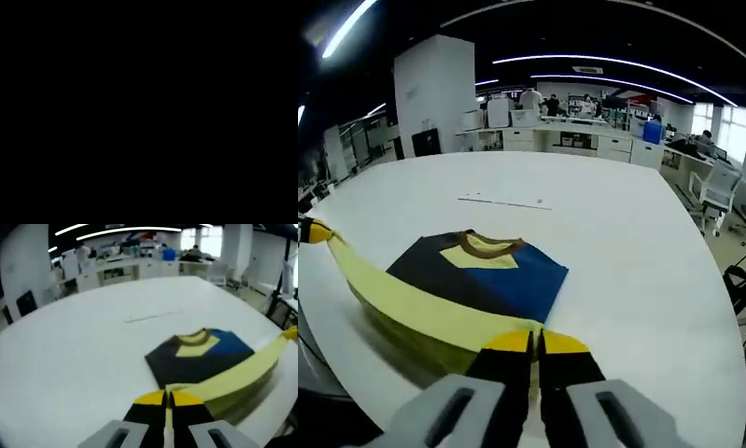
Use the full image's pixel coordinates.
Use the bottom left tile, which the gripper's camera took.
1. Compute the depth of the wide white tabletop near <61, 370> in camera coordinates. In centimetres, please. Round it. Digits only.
33
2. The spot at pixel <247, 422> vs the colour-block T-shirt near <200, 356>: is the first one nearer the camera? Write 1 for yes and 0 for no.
1
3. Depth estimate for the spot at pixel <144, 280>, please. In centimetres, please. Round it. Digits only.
97
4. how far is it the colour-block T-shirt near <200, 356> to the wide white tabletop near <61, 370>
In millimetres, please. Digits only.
438
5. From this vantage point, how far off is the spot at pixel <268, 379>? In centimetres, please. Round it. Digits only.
23
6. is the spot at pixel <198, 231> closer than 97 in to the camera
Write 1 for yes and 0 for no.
0
